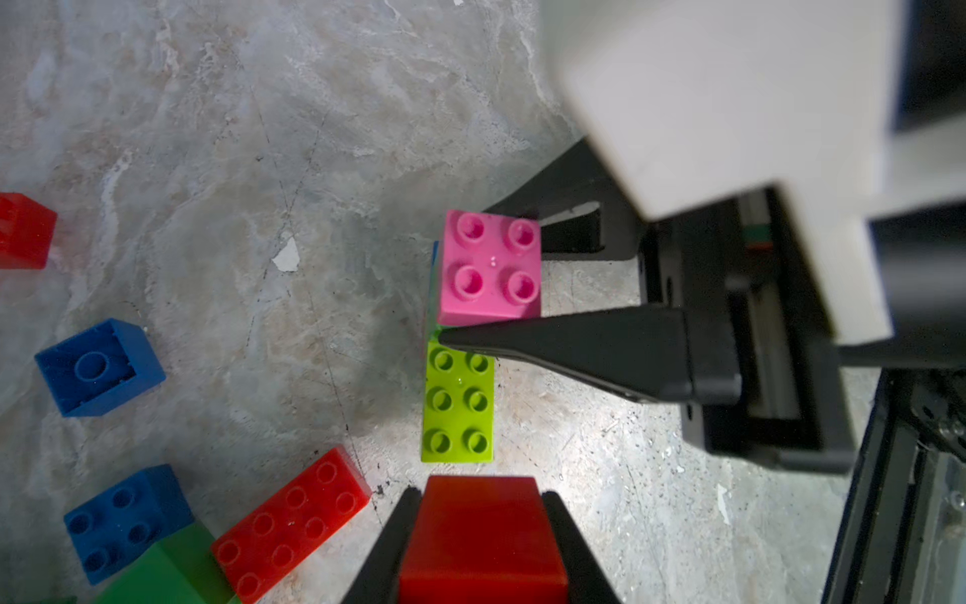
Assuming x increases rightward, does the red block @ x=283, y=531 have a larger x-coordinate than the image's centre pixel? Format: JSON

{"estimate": "no"}

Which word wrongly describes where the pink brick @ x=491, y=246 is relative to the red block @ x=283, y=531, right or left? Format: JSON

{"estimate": "left"}

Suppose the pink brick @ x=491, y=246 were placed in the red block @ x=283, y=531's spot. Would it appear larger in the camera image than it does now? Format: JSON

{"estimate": "no"}

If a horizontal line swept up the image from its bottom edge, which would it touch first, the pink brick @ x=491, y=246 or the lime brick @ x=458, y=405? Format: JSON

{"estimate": "the lime brick"}

